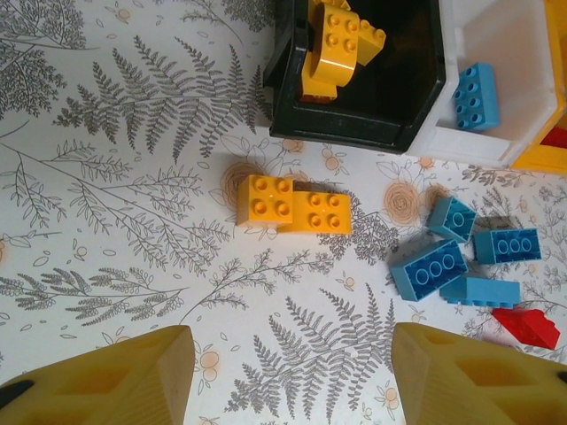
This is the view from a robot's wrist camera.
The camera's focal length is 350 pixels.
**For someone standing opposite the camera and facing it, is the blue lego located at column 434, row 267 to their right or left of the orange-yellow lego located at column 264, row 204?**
left

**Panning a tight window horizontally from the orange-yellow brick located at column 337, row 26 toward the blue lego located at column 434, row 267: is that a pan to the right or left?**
right

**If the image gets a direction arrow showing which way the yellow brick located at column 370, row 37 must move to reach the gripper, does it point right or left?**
left

